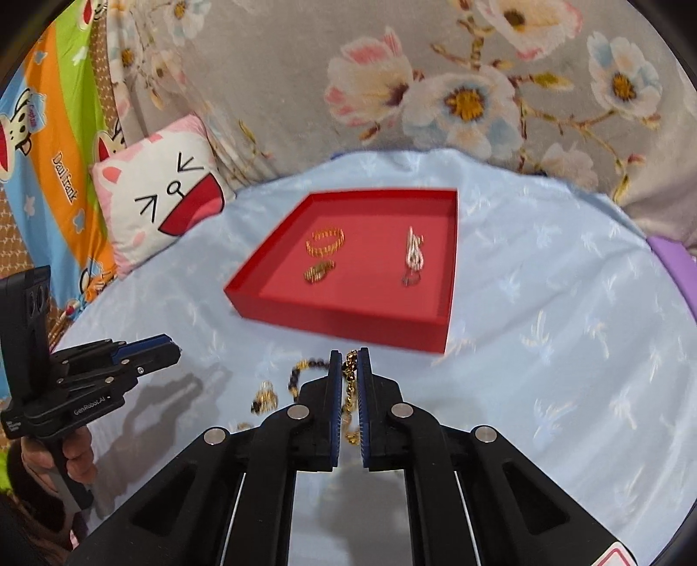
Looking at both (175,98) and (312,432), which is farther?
(175,98)

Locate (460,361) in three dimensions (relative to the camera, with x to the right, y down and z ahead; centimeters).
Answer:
(9.7, 6.1, 22.0)

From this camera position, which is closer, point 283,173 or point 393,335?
point 393,335

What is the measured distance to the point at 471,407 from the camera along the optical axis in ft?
0.618

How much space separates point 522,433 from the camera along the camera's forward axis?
159 millimetres

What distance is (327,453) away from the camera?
0.201ft

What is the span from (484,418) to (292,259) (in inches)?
12.50

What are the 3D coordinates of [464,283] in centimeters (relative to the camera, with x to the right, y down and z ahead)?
(12.9, -1.0, 28.7)

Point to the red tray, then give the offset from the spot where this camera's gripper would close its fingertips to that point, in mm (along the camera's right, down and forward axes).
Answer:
(349, 325), offset (-2, -8, 113)

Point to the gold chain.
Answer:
(350, 392)

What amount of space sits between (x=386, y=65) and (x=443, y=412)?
1.619 feet

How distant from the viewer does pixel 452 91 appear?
1.083 ft

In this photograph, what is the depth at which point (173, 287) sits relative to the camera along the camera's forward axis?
1.328 ft

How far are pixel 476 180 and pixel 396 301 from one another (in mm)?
268

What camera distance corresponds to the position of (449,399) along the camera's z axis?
7.80 inches

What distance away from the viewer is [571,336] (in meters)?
0.203

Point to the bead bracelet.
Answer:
[305, 370]

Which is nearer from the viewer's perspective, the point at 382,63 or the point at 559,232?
the point at 559,232

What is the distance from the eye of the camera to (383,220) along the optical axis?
407 millimetres

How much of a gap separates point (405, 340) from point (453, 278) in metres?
0.069
